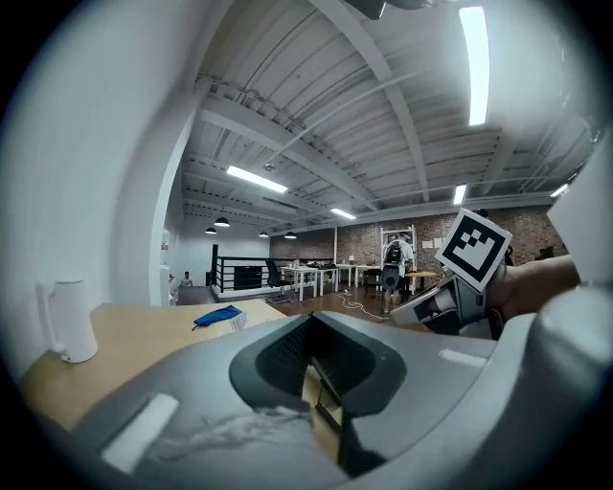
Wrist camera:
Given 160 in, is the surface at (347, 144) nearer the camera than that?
yes
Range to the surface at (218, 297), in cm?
293.4
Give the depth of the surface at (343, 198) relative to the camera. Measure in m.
4.576
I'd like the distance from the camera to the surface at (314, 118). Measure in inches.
66.2
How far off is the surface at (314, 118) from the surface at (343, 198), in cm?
310.0
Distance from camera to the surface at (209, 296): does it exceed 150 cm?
yes
